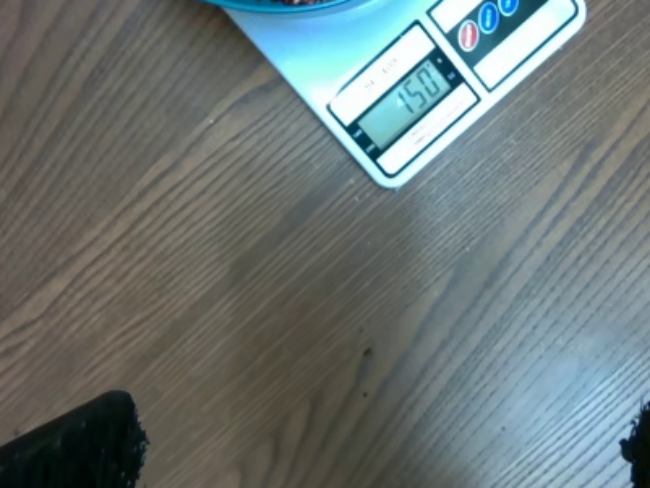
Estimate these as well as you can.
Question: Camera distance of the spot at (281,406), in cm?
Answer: 34cm from the camera.

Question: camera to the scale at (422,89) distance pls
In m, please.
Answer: Maybe 0.28m.

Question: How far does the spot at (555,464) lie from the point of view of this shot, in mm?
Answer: Depth: 322mm.

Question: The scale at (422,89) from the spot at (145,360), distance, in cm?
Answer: approx 23cm

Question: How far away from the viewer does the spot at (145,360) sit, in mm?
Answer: Close to 340mm.

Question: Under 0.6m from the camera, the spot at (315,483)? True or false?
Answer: True

